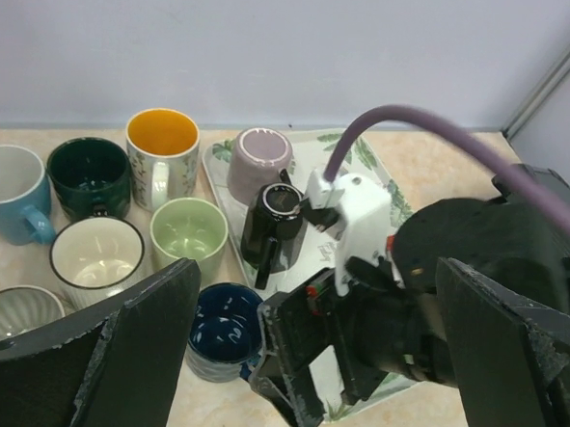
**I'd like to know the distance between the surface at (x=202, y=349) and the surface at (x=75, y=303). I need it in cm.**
14.2

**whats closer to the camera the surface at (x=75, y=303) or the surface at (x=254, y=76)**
surface at (x=75, y=303)

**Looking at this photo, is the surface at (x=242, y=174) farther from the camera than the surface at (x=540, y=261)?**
yes

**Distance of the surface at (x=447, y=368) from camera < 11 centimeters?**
no

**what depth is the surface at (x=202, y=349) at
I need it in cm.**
48.5

